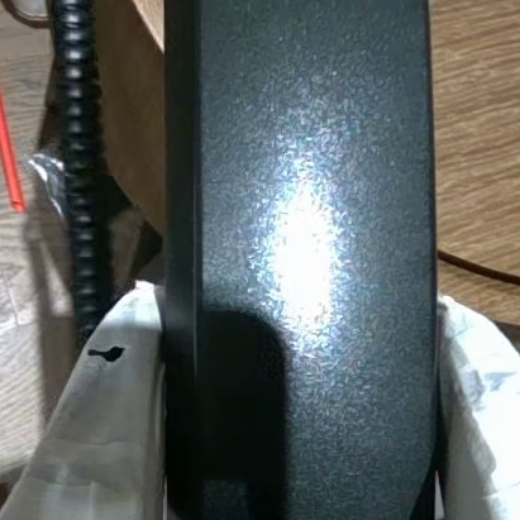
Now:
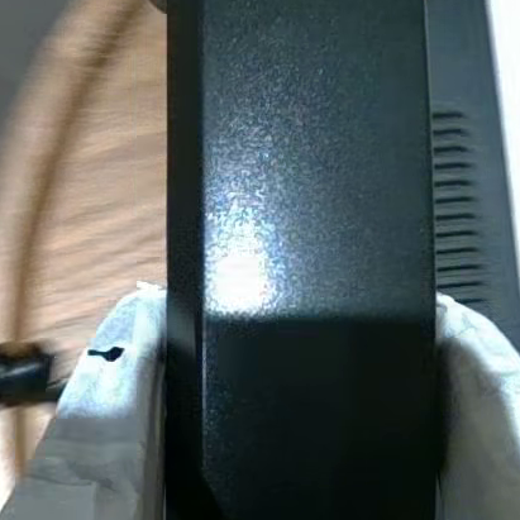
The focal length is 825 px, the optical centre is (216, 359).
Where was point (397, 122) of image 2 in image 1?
moved
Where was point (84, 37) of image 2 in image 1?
out of view
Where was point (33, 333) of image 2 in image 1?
out of view
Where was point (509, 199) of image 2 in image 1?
out of view
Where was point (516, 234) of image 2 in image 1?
out of view
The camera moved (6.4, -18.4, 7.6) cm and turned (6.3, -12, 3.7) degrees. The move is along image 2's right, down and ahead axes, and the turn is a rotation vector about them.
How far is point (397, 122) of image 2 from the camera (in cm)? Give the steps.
Same point in image 1: it moved, so can't triangulate
Depth ≈ 11.1 cm
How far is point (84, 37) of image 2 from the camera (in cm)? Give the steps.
Same point in image 1: out of view, so can't triangulate
Depth ≈ 23.5 cm
